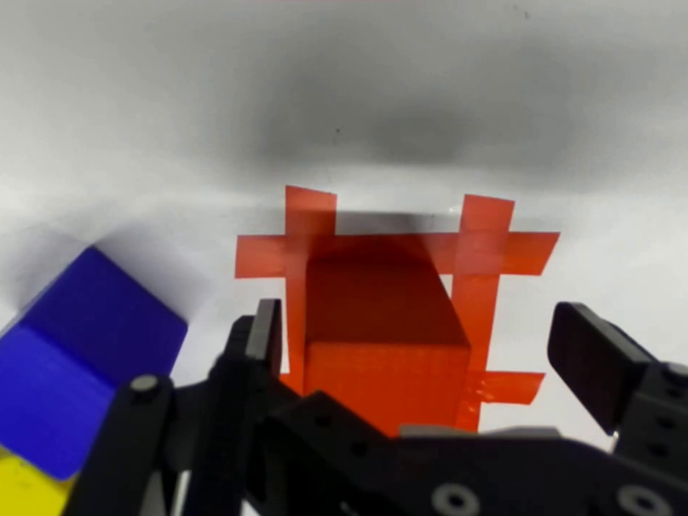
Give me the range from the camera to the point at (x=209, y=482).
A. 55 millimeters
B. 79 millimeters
B. 79 millimeters
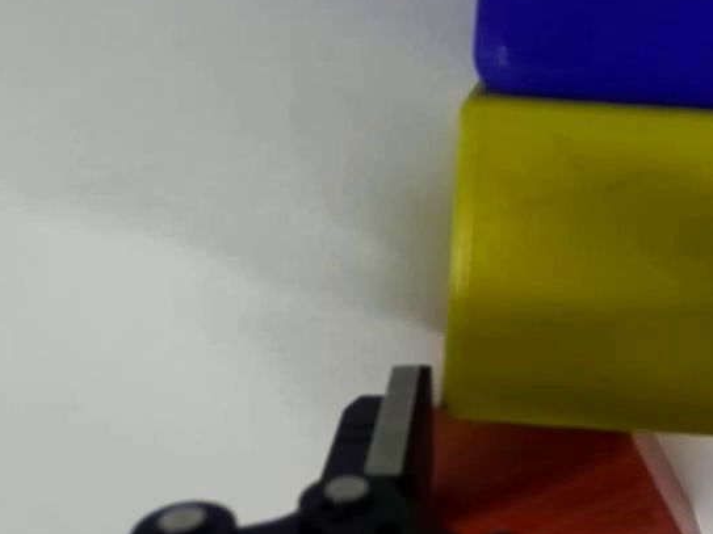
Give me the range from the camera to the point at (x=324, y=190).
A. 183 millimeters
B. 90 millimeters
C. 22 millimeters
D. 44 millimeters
A. 183 millimeters
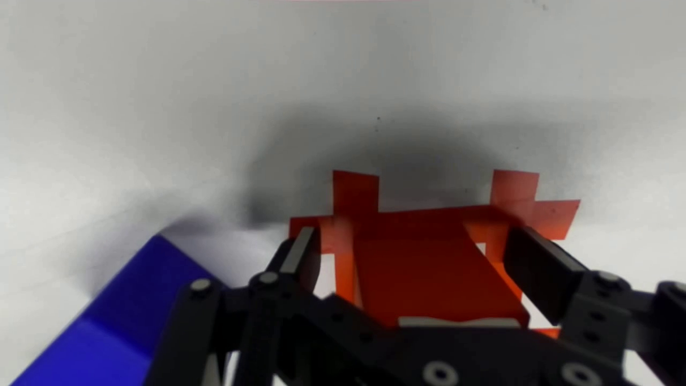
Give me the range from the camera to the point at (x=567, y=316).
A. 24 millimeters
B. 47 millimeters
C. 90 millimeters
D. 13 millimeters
C. 90 millimeters
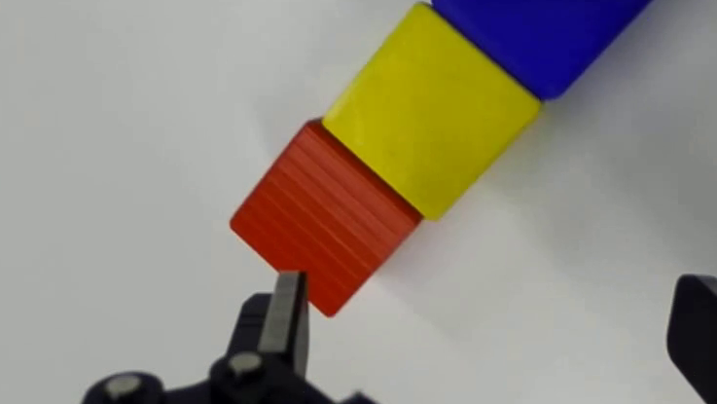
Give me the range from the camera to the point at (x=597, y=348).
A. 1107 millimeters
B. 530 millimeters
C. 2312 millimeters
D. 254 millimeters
D. 254 millimeters
